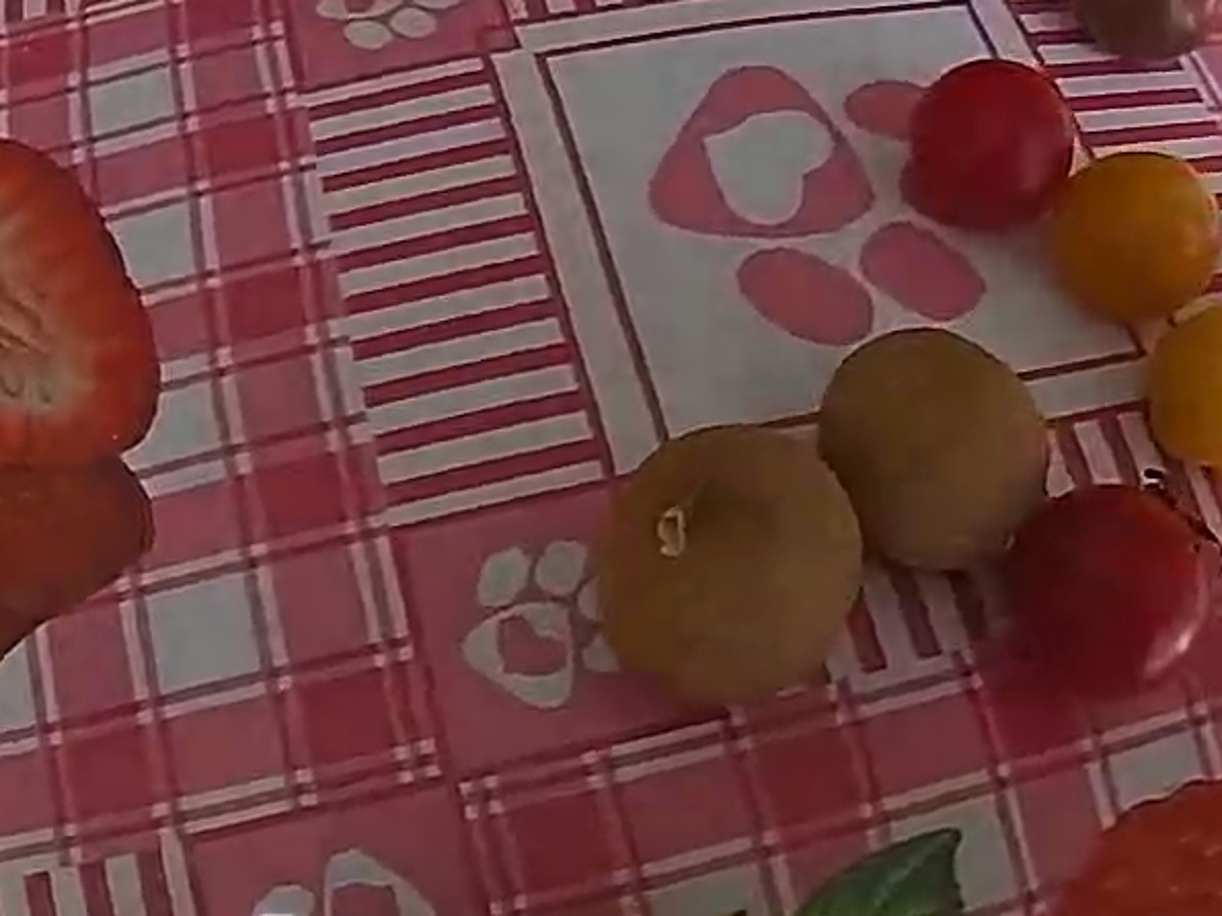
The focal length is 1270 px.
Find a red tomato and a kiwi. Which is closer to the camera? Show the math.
Red tomato: pixel (984, 130), depth ≈ 13.6 cm
Kiwi: pixel (734, 547), depth ≈ 11.4 cm
Comparison: 11.4 < 13.6
Closer: kiwi
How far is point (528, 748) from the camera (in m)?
0.131
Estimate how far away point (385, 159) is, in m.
0.151
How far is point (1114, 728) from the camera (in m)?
0.132
